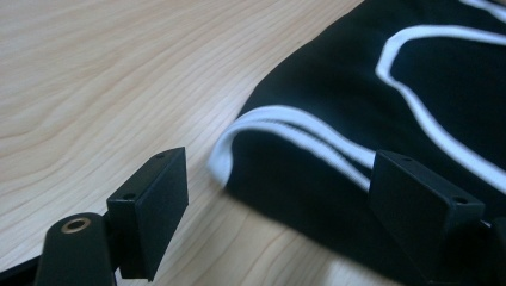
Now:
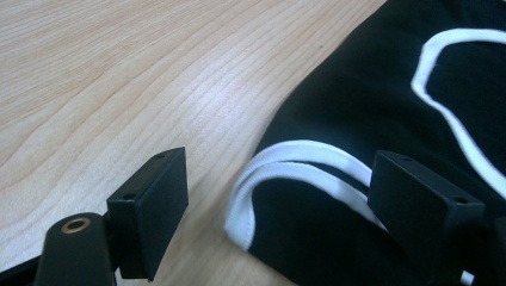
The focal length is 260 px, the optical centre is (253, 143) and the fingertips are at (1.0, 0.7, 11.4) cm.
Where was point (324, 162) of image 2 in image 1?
[298, 123]
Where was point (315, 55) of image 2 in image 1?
[293, 48]
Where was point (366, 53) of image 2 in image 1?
[336, 44]
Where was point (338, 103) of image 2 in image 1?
[309, 82]
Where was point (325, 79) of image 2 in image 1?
[297, 63]
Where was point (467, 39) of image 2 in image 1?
[429, 35]
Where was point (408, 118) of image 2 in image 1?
[371, 96]
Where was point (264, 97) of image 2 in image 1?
[247, 80]
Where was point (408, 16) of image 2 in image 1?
[376, 15]
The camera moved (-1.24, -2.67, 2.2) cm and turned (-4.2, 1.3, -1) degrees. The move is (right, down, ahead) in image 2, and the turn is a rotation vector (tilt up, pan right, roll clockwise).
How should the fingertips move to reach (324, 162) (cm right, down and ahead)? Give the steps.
Match in image 1: (298, 123)
Lens distortion: small
Corrected for the turn = (298, 123) rotated by (4.2, -1.3, 1) degrees = (293, 105)
Parallax in y = 105 − 162 = -57 px
Pixels from centre = 105 − 143 = -38 px
Depth = (focal length × move down − pixels from centre × move ahead) / parallax = (260 × (-2.67) − (-38) × 2.2) / (-57) = (-694.2 − (-83.6)) / (-57) = -610.6 / (-57) = 10.7 cm
Right of the camera = (x − centre x) × depth / focal length = (324 − 253) × 10.7 / 260 = 2.9 cm
Down from the camera = (y − centre y) × depth / focal length = (162 − 143) × 10.7 / 260 = 0.8 cm
Offset = (right, down, depth) − fingertips = (2.9, 0.8, 10.7) − (1.0, 0.7, 11.4) = (1.9, 0.1, -0.7) cm
Between the fingers? maybe
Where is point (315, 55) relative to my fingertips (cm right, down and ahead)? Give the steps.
Match in image 1: (293, 48)
Lens distortion: small
Corrected for the turn = (293, 48) rotated by (4.2, -1.3, 1) degrees = (290, 27)
Parallax in y = 27 − 55 = -28 px
Pixels from centre = 27 − 143 = -116 px
Depth = (focal length × move down − pixels from centre × move ahead) / parallax = (260 × (-2.67) − (-116) × 2.2) / (-28) = (-694.2 − (-255.2)) / (-28) = -439 / (-28) = 15.7 cm
Right of the camera = (x − centre x) × depth / focal length = (315 − 253) × 15.7 / 260 = 3.7 cm
Down from the camera = (y − centre y) × depth / focal length = (55 − 143) × 15.7 / 260 = -5.3 cm
Offset = (right, down, depth) − fingertips = (3.7, -5.3, 15.7) − (1.0, 0.7, 11.4) = (2.7, -6.0, 4.3) cm
Between the fingers? no
